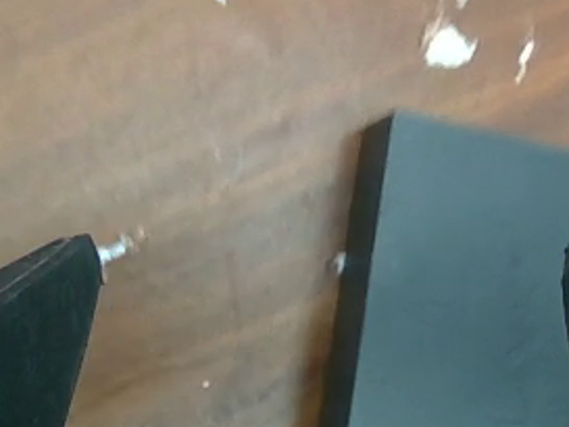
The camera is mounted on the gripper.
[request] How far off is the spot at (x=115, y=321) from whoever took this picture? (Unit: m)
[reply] Looks like 0.234 metres.
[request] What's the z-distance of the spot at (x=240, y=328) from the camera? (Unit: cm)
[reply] It's roughly 24.2 centimetres from the lens.
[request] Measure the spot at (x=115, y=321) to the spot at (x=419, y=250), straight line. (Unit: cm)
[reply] Straight line: 8.6 centimetres.
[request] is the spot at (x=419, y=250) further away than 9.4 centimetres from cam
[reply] yep
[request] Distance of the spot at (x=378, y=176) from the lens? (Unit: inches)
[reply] Estimated at 9.2 inches.
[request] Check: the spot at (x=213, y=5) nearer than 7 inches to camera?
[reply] nope
